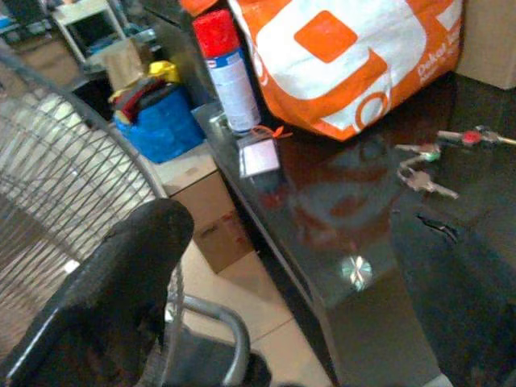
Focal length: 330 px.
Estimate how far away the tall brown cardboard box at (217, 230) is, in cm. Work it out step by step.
Actual span ≈ 27.2 cm
Endpoints: (195, 183), (233, 262)
Apparent span = √((233 − 195)² + (262 − 183)²) = 88 px
Depth = focal length × actual span ÷ apparent span = 330 × 27.2 ÷ 88 = 102.0 cm
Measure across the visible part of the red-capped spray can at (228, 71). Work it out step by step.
Actual span ≈ 5.4 cm
Endpoints: (211, 78), (244, 66)
Apparent span = √((244 − 211)² + (78 − 66)²) = 35 px
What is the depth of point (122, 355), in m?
0.065
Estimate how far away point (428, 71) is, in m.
0.455
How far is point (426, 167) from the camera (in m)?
0.388
